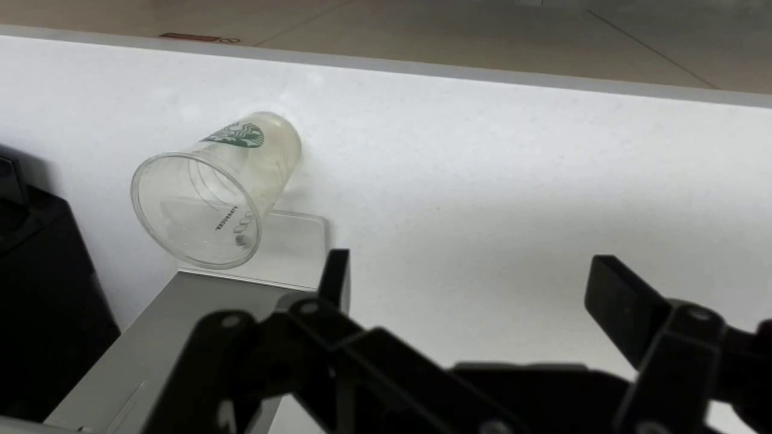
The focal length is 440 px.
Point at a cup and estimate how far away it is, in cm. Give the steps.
Pixel: (210, 216)
Endpoints: (148, 231), (294, 169)
Size in pixels = sqrt((294 - 148)**2 + (231 - 169)**2) = 159 px
Actual size ~ 12.7 cm
Distance = focal length * actual size / size in pixels = 440 * 12.7 / 159 = 35.1 cm
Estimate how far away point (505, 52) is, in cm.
54.7
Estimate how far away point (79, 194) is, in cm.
50.9
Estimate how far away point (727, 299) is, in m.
0.445
